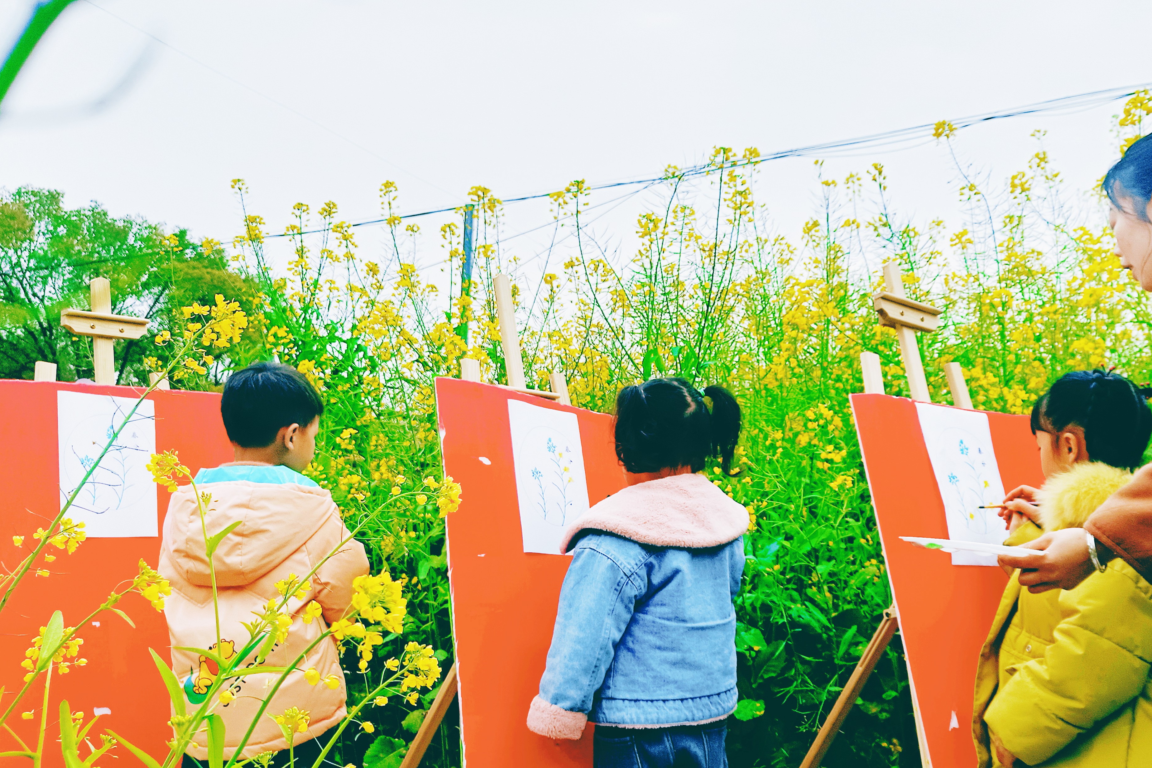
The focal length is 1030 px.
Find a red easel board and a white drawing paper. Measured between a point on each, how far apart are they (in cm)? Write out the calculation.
Red easel board: pixel (511, 659), depth ≈ 205.7 cm
White drawing paper: pixel (964, 476), depth ≈ 242.8 cm
Gap in the image plane ≈ 107.5 cm
Depth gap = 242.8 - 205.7 = 37.1 cm
Straight-line distance = √(gap in the image plane² + depth gap²) = √(107.5² + 37.1²) = 113.7 cm
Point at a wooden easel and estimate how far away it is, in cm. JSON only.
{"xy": [447, 682], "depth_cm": 227.4}
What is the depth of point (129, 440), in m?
2.434
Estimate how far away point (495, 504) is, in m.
2.136
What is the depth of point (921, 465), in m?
2.338
